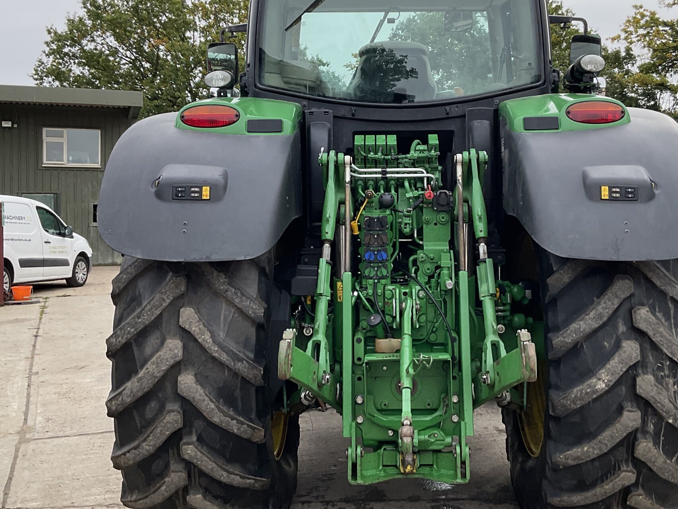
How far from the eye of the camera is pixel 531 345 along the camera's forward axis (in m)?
2.74

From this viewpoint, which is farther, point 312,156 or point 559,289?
point 312,156

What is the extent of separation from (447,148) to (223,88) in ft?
4.31

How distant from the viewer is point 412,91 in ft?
12.3

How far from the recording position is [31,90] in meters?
21.7

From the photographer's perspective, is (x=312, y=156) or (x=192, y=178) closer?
(x=192, y=178)

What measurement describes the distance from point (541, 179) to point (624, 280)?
0.47 m

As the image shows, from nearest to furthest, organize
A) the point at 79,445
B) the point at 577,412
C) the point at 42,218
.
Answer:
the point at 577,412, the point at 79,445, the point at 42,218

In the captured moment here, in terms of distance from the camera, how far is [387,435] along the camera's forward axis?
310 cm

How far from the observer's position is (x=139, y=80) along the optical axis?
128ft

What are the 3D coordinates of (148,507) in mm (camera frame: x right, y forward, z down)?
(-705, 3121, 935)

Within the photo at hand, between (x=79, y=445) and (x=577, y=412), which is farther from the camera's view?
(x=79, y=445)

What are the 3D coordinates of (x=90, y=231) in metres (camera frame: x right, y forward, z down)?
(-6.97, 23.45, -0.67)

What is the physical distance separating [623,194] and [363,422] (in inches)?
50.4

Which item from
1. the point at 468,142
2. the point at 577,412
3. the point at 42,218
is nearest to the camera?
the point at 577,412

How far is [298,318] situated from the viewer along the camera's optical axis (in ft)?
12.2

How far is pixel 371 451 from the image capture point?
3.13m

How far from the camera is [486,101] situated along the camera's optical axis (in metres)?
3.74

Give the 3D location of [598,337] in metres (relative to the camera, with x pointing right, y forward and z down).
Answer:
(0.92, 2.86, 0.30)

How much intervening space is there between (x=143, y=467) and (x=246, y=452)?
38 cm

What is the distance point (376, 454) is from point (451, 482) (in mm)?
296

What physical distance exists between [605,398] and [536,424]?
2.54ft

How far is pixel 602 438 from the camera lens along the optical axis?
285cm
